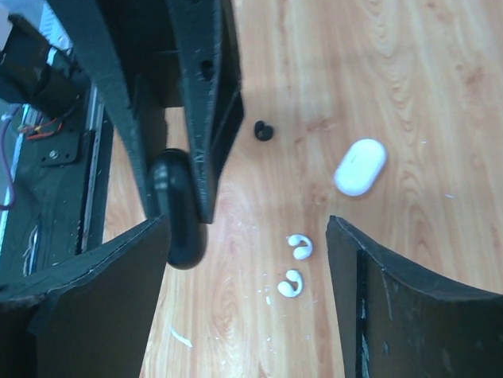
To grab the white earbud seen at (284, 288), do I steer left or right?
right
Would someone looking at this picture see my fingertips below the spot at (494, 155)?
yes
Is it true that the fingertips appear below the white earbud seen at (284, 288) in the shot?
no
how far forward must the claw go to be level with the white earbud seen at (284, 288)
6.4 centimeters
